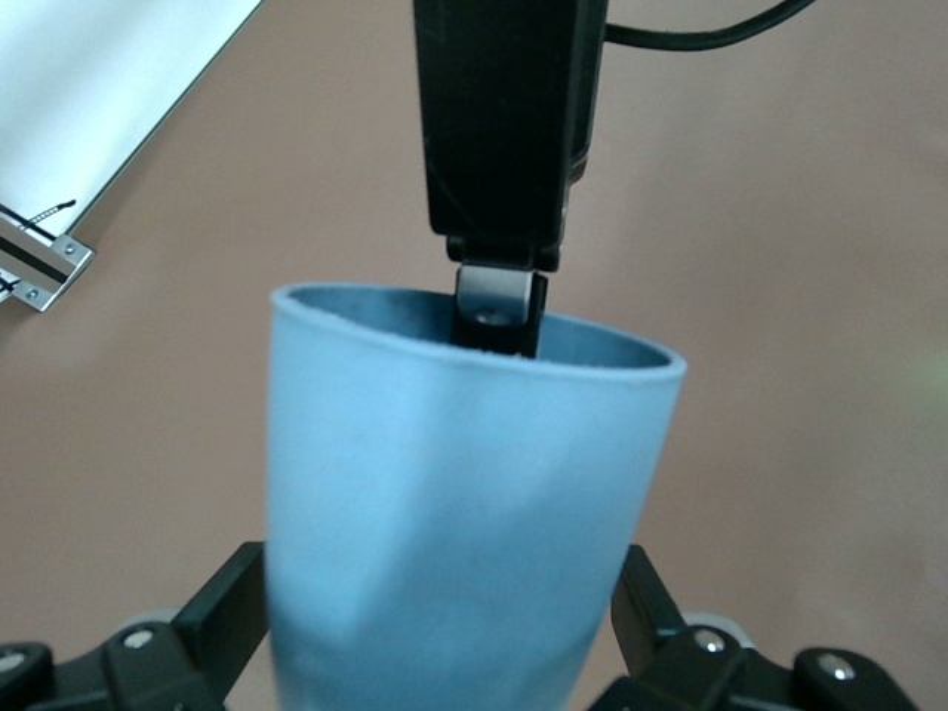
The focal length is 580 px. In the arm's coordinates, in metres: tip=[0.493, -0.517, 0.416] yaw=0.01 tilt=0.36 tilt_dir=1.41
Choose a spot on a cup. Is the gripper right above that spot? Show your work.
Cup: at (458, 504)
Where the gripper would land: (442, 578)
Offset right in the picture ≈ 0.003 m
Offset up in the picture ≈ 0.020 m
Picture right, in the arm's axes = (cos(yaw), sin(yaw)) = (cos(0.01), sin(0.01)) = (1.000, 0.010)
Picture up, in the arm's axes = (-sin(yaw), cos(yaw)) = (-0.010, 1.000)
Move = offset right × picture right + offset up × picture up = 0.003 × (1.000, 0.010) + 0.020 × (-0.010, 1.000) = (0.003, 0.020) m
New position = tip + move = (0.493, -0.517) + (0.003, 0.020) = (0.496, -0.497) m
Distance to move = √(0.003² + 0.020²) = 0.02022 m
Lined up (within 0.02 m)? 0.02022 ≥ 0.02, so no
